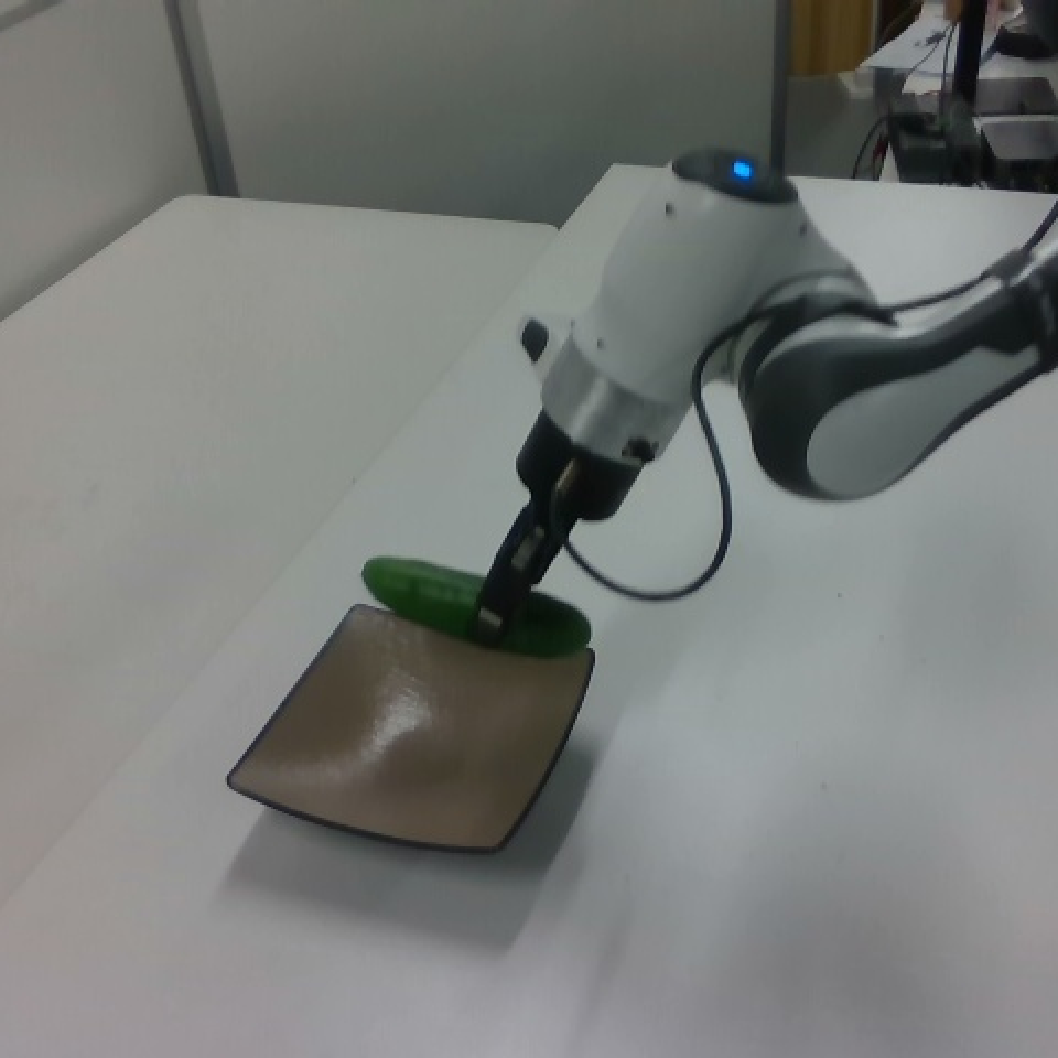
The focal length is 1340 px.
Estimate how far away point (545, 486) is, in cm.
83.7
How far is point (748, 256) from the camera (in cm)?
73.8
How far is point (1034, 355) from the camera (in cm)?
72.1
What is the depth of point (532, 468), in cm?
84.1
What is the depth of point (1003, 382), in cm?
72.6
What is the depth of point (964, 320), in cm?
70.8
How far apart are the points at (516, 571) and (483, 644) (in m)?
0.095
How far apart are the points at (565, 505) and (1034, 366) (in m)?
0.285
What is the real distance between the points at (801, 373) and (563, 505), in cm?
18.5
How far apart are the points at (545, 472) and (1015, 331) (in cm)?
28.5
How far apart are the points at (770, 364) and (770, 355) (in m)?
0.007
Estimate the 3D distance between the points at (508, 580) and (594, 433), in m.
0.112
